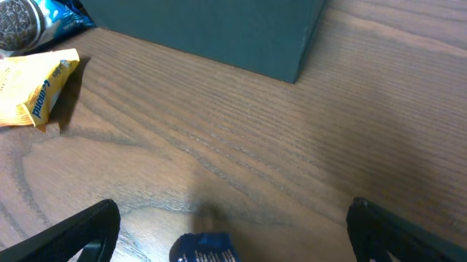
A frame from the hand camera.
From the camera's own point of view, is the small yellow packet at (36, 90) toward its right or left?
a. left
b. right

a.

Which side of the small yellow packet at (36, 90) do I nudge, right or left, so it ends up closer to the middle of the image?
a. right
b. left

b.

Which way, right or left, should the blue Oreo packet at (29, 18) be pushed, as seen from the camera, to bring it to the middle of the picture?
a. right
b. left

a.

